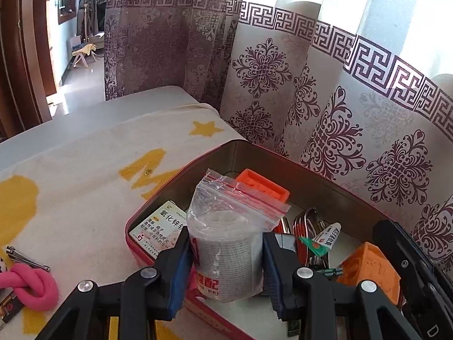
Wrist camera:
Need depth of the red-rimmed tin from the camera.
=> 21 centimetres
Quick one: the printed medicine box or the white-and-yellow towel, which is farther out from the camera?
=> the white-and-yellow towel
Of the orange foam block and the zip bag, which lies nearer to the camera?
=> the zip bag
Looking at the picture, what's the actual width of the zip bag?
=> 4 centimetres
